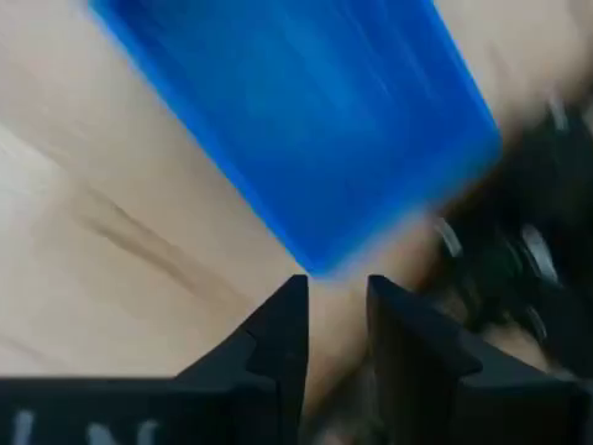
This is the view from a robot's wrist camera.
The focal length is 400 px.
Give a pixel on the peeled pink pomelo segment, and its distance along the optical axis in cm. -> not in this picture
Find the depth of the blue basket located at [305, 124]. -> 23.7 centimeters
